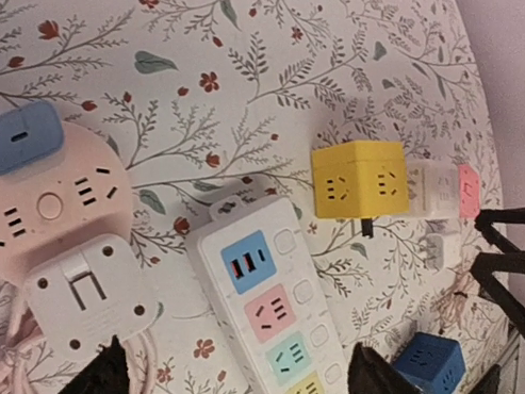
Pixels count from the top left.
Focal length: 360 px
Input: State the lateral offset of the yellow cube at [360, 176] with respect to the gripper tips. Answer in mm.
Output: right by 89 millimetres
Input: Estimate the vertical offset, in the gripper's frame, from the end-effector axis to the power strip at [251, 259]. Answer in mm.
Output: down by 62 millimetres
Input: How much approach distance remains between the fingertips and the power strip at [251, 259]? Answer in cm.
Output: 13.2 centimetres
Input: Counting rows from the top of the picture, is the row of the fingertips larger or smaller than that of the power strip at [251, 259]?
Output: larger
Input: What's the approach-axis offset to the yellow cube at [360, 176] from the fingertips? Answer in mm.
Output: 171 millimetres
